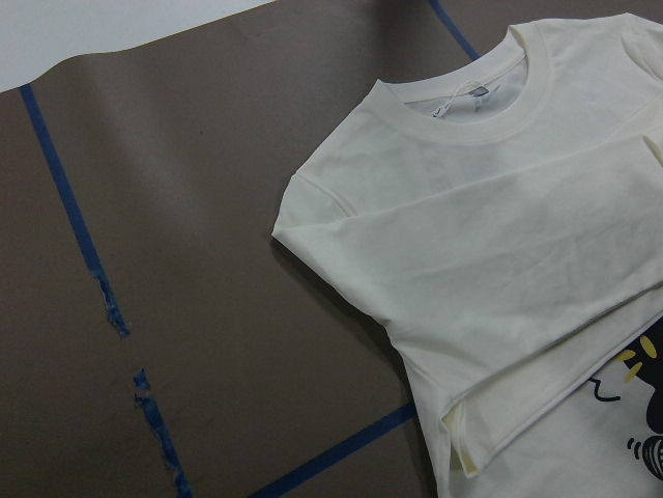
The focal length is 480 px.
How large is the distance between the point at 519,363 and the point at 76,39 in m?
0.55

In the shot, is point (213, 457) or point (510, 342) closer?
point (213, 457)

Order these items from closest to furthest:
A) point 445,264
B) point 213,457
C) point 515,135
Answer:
point 213,457 < point 445,264 < point 515,135

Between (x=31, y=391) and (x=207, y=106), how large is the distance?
0.879 ft

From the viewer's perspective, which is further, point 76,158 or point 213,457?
point 76,158

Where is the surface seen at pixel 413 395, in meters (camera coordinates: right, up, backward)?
(0.059, -0.103, -0.346)

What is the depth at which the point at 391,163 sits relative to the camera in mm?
425

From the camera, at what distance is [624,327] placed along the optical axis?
0.38 metres

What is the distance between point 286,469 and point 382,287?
148 millimetres

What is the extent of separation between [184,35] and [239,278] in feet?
0.84

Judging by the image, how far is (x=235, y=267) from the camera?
1.245 feet

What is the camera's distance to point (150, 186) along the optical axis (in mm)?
401

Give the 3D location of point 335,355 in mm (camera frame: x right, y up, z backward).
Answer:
(2, -77, -358)

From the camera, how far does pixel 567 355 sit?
36.7cm

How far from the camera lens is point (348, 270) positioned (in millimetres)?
382

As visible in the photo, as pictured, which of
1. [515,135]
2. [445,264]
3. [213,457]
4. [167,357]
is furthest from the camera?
[515,135]

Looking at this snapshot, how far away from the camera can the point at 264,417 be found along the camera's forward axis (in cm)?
33.8

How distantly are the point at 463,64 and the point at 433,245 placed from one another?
0.661ft

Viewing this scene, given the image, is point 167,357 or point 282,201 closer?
point 167,357

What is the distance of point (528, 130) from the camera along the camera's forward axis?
45.0 cm

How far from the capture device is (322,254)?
0.39 m

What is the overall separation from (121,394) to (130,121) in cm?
23.2

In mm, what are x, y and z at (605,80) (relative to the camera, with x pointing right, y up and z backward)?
(274, 172, -482)
